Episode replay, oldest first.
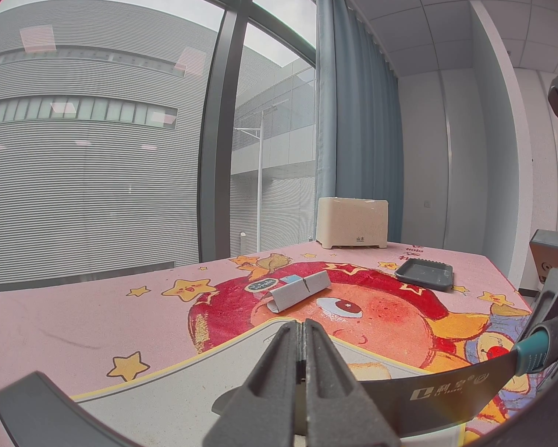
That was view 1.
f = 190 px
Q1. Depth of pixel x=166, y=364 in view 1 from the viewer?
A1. Approximately 12.5 cm.

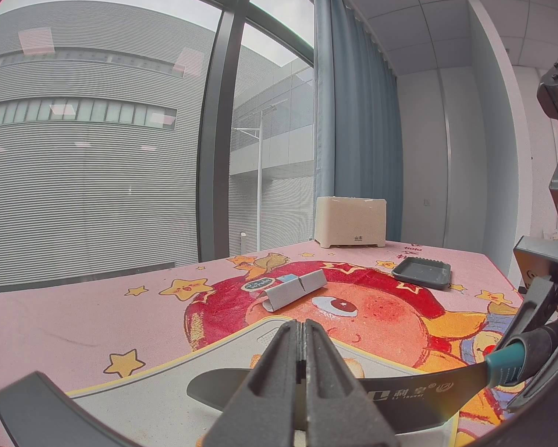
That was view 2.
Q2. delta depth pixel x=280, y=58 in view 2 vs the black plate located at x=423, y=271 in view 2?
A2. Approximately 64.7 cm.

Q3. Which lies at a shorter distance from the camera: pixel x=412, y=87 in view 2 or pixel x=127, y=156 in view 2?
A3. Pixel x=127, y=156 in view 2.

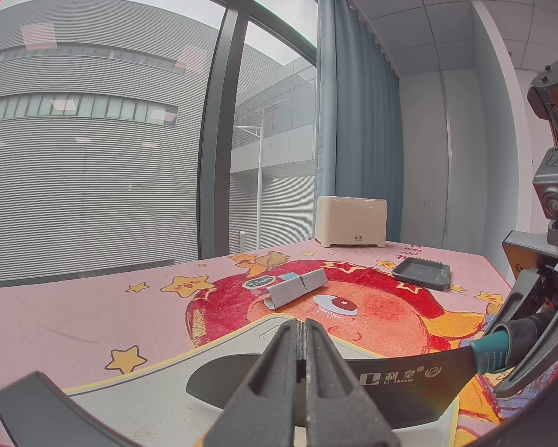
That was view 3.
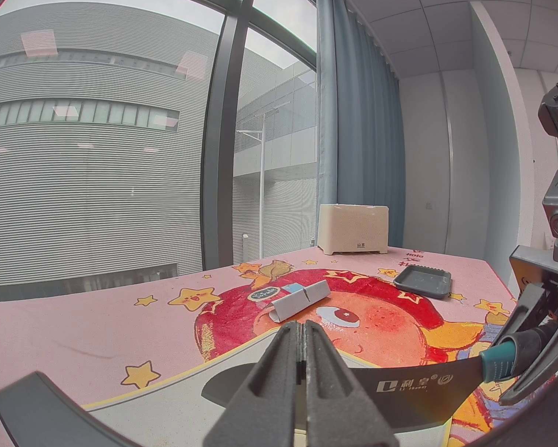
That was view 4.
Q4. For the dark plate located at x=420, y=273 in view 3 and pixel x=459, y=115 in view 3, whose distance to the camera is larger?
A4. Pixel x=459, y=115 in view 3.

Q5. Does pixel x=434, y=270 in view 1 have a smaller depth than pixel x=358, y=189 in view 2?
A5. Yes.

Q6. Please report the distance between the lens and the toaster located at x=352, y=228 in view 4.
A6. Approximately 57.5 cm.

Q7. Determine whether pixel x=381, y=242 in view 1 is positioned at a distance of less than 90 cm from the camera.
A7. Yes.

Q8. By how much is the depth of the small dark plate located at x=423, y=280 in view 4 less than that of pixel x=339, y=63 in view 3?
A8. 60.4 cm.

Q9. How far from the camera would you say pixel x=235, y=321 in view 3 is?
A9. Approximately 19.8 cm.

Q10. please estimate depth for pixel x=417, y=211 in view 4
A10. Approximately 217.1 cm.

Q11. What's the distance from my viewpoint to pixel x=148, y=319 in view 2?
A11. Approximately 18.6 cm.

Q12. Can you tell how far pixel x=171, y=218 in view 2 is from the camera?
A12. Approximately 72.3 cm.

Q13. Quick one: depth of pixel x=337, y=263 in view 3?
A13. Approximately 42.0 cm.

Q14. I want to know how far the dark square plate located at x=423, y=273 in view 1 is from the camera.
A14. Approximately 33.3 cm.

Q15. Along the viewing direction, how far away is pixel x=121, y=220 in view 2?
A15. Approximately 59.2 cm.

